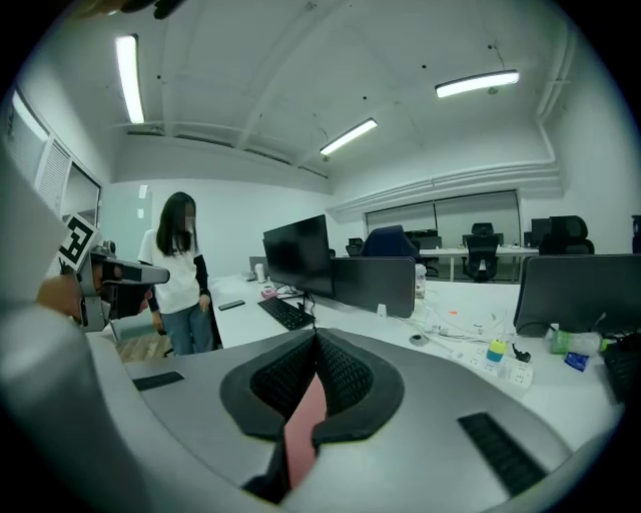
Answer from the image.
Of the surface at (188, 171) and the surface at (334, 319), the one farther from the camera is the surface at (188, 171).
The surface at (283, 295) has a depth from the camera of 103.0 centimetres.
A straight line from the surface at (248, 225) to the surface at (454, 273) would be 428.3 centimetres long.
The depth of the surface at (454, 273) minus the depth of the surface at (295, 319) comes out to 185.2 centimetres.
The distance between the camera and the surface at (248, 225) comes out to 281.9 centimetres.
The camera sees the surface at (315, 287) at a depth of 72.4 centimetres.
